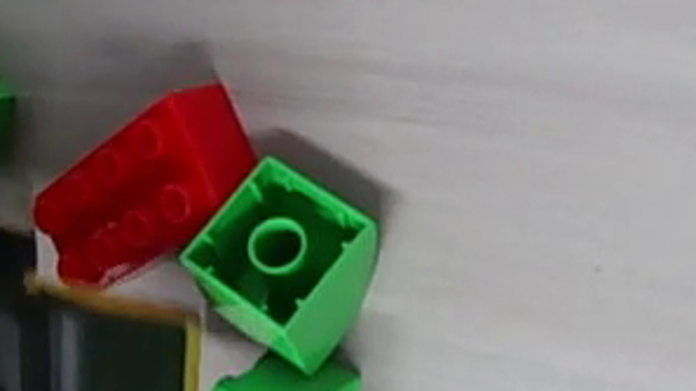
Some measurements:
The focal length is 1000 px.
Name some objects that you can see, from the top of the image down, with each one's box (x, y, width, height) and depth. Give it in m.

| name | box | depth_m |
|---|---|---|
| red toy brick | [33, 82, 225, 206] | 0.227 |
| green toy brick | [183, 159, 194, 213] | 0.220 |

